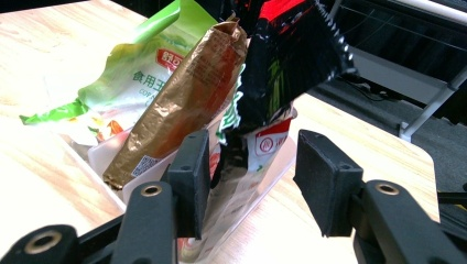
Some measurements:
Prompt: Please, the length of the brown foil pouch? A rough figure will do.
Response: 0.15 m

